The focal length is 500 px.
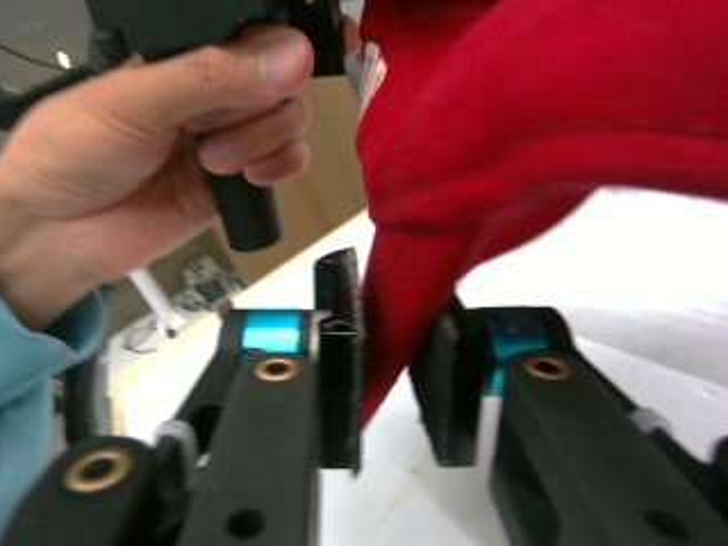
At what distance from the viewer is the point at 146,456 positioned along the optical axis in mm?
52

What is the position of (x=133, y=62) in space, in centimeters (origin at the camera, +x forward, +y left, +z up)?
(14.2, 6.9, 6.3)

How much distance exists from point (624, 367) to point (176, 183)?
21.6 centimetres

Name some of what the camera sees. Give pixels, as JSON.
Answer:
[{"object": "red garment", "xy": [588, 103]}]

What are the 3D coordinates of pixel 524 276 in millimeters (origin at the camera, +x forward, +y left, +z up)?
(340, -107, -2)

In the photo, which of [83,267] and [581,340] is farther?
[581,340]

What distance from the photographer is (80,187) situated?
0.15 metres

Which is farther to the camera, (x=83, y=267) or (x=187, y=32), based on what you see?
(x=83, y=267)

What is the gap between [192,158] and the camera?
0.18 metres

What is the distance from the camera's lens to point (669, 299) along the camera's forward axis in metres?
0.26

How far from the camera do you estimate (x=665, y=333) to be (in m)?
0.25

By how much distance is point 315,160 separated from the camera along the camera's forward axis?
192.6 cm

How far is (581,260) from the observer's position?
12.81 inches

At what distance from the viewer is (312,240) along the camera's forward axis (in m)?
2.02

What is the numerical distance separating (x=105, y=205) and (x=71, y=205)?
0.037ft

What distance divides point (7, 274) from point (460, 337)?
0.17 m
